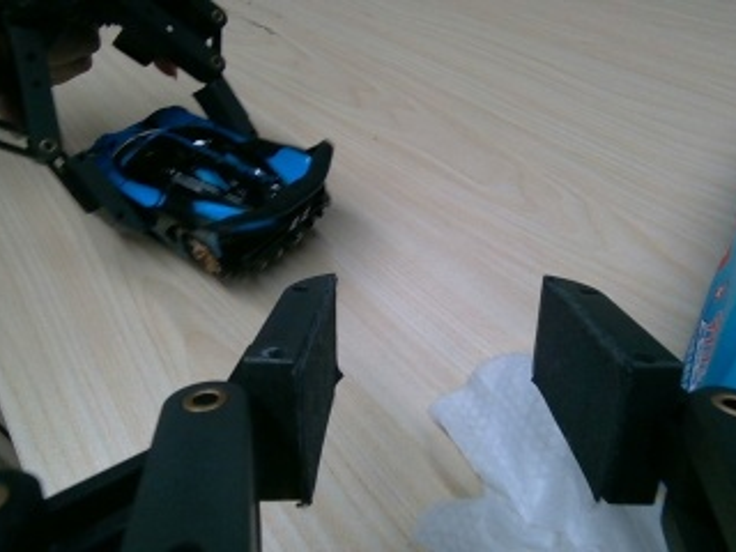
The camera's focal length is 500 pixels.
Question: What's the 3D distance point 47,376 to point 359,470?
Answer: 13.0 cm

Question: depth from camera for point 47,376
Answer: 19.9 cm

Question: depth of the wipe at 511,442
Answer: 15.4 cm

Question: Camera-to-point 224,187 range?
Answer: 21.8 cm

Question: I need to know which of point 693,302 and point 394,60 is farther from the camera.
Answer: point 394,60

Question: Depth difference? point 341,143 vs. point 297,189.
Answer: 9.1 cm

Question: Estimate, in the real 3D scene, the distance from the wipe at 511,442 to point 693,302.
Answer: 10.8 cm

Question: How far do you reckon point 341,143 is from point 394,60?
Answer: 11.5 cm

